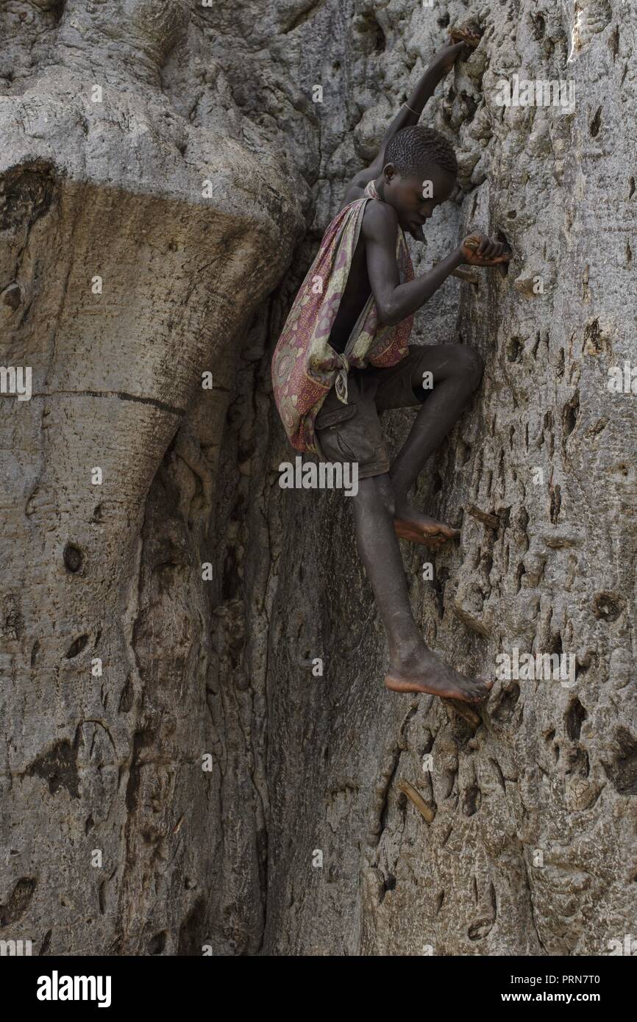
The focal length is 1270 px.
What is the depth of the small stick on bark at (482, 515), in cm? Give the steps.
Opposite edges: (465, 509), (499, 524)
Physical size ≈ 11.8 cm
Apparent size = √((499 − 465)² + (524 − 509)²) = 37 px
Depth = focal length × physical size / apparent size = 1270 × 11.8 / 37 = 405.0 cm
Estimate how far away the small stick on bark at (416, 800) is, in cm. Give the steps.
Opposite edges: (401, 782), (433, 820)
Physical size ≈ 16.5 cm
Apparent size = √((433 − 401)² + (820 − 782)²) = 50 px
Depth = focal length × physical size / apparent size = 1270 × 16.5 / 50 = 419.1 cm
